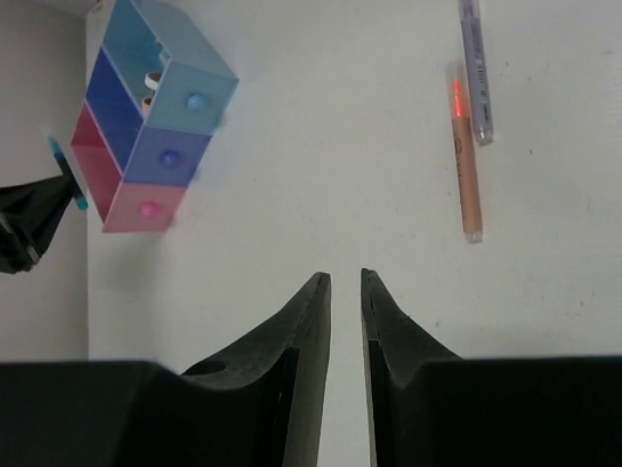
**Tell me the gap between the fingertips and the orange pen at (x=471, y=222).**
Around 15.9 centimetres to the orange pen at (x=471, y=222).

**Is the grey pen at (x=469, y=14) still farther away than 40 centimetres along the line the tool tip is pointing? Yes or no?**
no

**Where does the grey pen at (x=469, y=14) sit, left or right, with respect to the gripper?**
Right!

